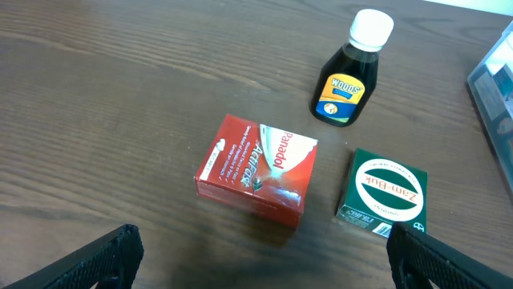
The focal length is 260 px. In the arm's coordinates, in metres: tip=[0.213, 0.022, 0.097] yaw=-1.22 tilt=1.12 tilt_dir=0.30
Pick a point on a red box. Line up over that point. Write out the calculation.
Red box: pixel (253, 173)
Where the gripper would land: (239, 288)
Error right in the image ≈ 0.005 m
Error up in the image ≈ 0.076 m
Image right, in the arm's axes = (cos(yaw), sin(yaw)) = (cos(-1.22), sin(-1.22)) = (0.344, -0.939)
Image up, in the arm's axes = (-sin(yaw), cos(yaw)) = (0.939, 0.344)
Move = error right * image right + error up * image up = 0.005 * (0.344, -0.939) + 0.076 * (0.939, 0.344) = (0.073, 0.021) m
Target = tip + move = (0.213, 0.022) + (0.073, 0.021) = (0.286, 0.043) m
Length of the move = sqrt(0.073^2 + 0.021^2) = 0.076 m
Lined up before moving (within 0.02 m)? 0.076 >= 0.02, so no
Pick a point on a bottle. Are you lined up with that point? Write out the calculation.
Bottle: pixel (346, 83)
Where the gripper would land: (239, 288)
Error right in the image ≈ 0.086 m
Error up in the image ≈ 0.160 m
Image right, in the arm's axes = (cos(yaw), sin(yaw)) = (cos(-1.22), sin(-1.22)) = (0.344, -0.939)
Image up, in the arm's axes = (-sin(yaw), cos(yaw)) = (0.939, 0.344)
Move = error right * image right + error up * image up = 0.086 * (0.344, -0.939) + 0.160 * (0.939, 0.344) = (0.180, -0.026) m
Target = tip + move = (0.213, 0.022) + (0.180, -0.026) = (0.393, -0.004) m
Length of the move = sqrt(0.180^2 + (-0.026)^2) = 0.182 m
Lined up (within 0.02 m)? 0.182 >= 0.02, so no
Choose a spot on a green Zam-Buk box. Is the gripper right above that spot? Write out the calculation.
Green Zam-Buk box: pixel (383, 200)
Where the gripper would land: (239, 288)
Error right in the image ≈ 0.110 m
Error up in the image ≈ 0.061 m
Image right, in the arm's axes = (cos(yaw), sin(yaw)) = (cos(-1.22), sin(-1.22)) = (0.344, -0.939)
Image up, in the arm's axes = (-sin(yaw), cos(yaw)) = (0.939, 0.344)
Move = error right * image right + error up * image up = 0.110 * (0.344, -0.939) + 0.061 * (0.939, 0.344) = (0.095, -0.082) m
Target = tip + move = (0.213, 0.022) + (0.095, -0.082) = (0.308, -0.060) m
Length of the move = sqrt(0.095^2 + (-0.082)^2) = 0.125 m
Lined up (within 0.02 m)? 0.125 >= 0.02, so no
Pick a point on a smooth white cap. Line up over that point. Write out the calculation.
Smooth white cap: pixel (373, 23)
Where the gripper would land: (239, 288)
Error right in the image ≈ 0.089 m
Error up in the image ≈ 0.169 m
Image right, in the arm's axes = (cos(yaw), sin(yaw)) = (cos(-1.22), sin(-1.22)) = (0.344, -0.939)
Image up, in the arm's axes = (-sin(yaw), cos(yaw)) = (0.939, 0.344)
Move = error right * image right + error up * image up = 0.089 * (0.344, -0.939) + 0.169 * (0.939, 0.344) = (0.189, -0.025) m
Target = tip + move = (0.213, 0.022) + (0.189, -0.025) = (0.402, -0.003) m
Length of the move = sqrt(0.189^2 + (-0.025)^2) = 0.191 m
Lined up before moving (within 0.02 m)? 0.191 >= 0.02, so no
